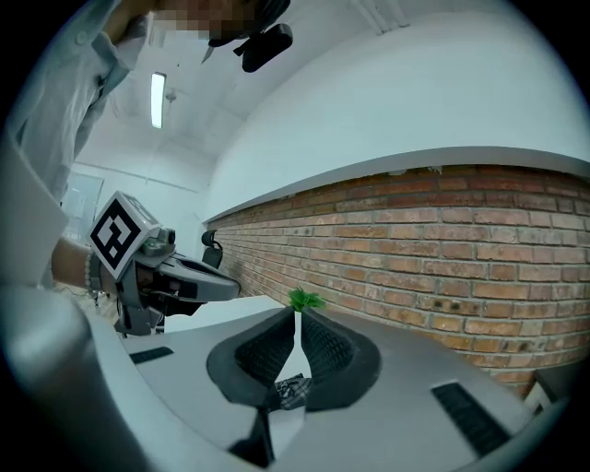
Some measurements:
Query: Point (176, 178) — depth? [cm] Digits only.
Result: 256.7
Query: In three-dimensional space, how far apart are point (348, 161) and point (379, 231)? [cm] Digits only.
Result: 30.8
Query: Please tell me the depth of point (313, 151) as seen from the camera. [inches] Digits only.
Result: 25.4
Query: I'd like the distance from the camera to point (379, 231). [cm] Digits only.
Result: 51.1
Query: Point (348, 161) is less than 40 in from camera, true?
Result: Yes.
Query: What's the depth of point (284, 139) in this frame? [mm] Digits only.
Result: 875
